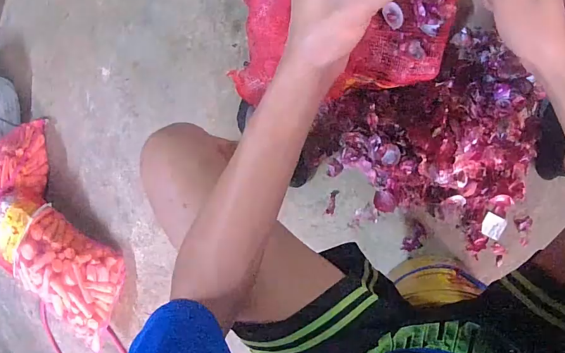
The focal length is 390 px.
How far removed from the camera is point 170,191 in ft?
1.281

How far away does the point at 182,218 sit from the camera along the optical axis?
1.297 feet

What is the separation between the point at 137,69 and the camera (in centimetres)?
103.0

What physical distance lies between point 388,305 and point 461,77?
1.616 ft

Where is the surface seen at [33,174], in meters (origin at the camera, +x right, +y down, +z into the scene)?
(-0.783, 0.030, 1.045)

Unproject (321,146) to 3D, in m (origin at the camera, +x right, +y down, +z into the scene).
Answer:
(0.087, -0.066, 0.858)

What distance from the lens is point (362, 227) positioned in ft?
2.774

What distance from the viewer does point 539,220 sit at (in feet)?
2.336

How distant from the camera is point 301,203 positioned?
0.890 m

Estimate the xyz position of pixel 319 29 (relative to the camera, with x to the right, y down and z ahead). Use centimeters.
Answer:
(2.5, -10.7, 27.1)

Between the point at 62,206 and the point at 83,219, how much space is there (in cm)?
11.4

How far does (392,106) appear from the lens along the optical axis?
0.747 m

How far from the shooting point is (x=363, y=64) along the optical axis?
27.77 inches

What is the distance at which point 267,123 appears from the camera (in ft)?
0.989
